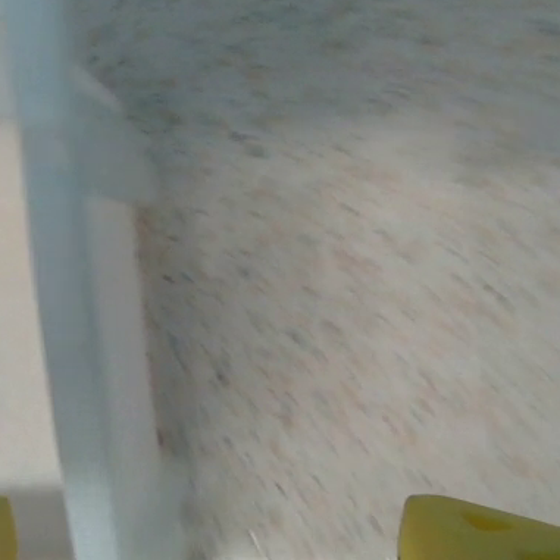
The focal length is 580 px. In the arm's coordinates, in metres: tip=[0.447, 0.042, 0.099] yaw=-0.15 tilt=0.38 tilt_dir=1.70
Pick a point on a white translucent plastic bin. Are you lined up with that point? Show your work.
White translucent plastic bin: pixel (56, 319)
Where the gripper would land: (235, 396)
Gap right in the image ≈ -0.026 m
Gap up in the image ≈ 0.032 m
Image right, in the arm's axes = (cos(yaw), sin(yaw)) = (cos(-0.15), sin(-0.15)) = (0.989, -0.149)
Image up, in the arm's axes = (-sin(yaw), cos(yaw)) = (0.149, 0.989)
Move = gap right * image right + gap up * image up = -0.026 * (0.989, -0.149) + 0.032 * (0.149, 0.989) = (-0.021, 0.036) m
Goal = tip + move = (0.447, 0.042) + (-0.021, 0.036) = (0.426, 0.078) m
Length of the move = sqrt((-0.021)^2 + 0.036^2) = 0.042 m
Lined up (within 0.02 m)? 0.042 >= 0.02, so no
